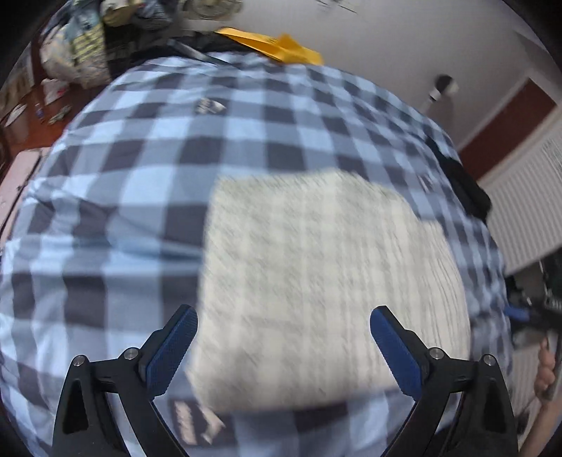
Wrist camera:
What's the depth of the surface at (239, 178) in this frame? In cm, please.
29.0 cm
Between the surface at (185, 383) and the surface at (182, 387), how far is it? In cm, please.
0.6 cm
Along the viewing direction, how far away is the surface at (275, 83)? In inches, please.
18.0 in
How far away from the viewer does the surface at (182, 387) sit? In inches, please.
6.5 in
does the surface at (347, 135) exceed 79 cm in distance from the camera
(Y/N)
N
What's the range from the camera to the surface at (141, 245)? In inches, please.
8.1 in
